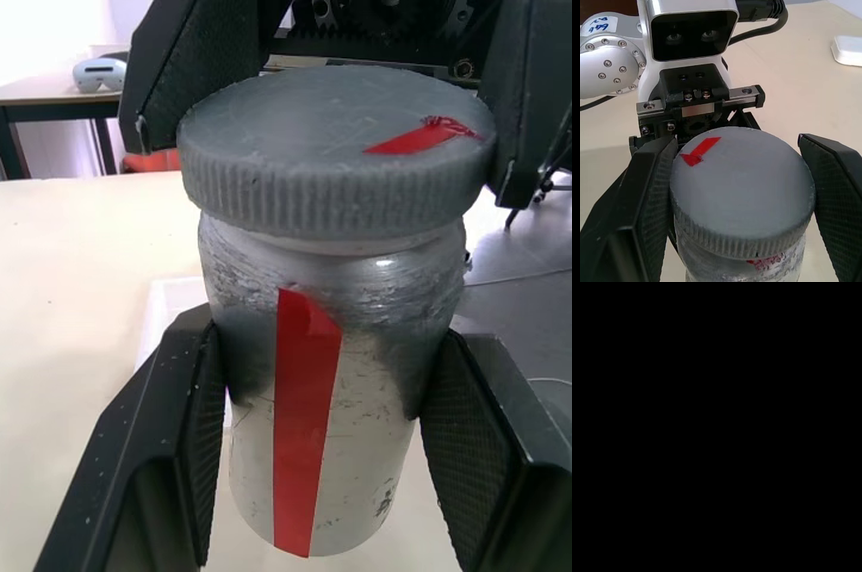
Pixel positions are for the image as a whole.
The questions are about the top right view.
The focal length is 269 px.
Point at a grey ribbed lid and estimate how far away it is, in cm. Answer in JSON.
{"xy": [736, 182], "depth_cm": 8.4}
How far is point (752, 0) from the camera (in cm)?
15.0
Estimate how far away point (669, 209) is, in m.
0.087
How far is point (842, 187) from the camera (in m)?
0.070
